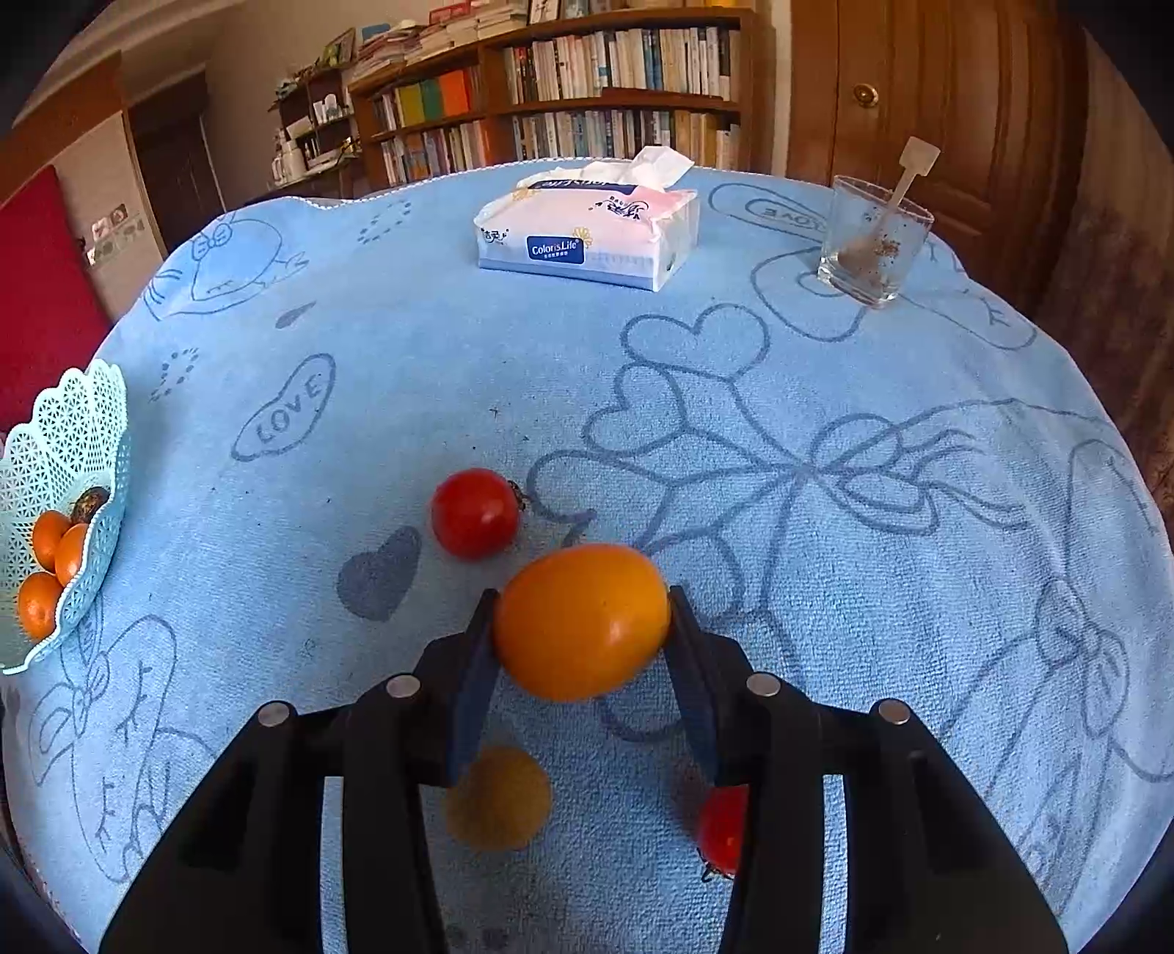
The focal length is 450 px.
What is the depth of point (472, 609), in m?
0.133
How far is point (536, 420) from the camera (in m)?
0.181
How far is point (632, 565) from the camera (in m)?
0.102
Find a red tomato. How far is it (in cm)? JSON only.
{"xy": [475, 505], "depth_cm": 13.3}
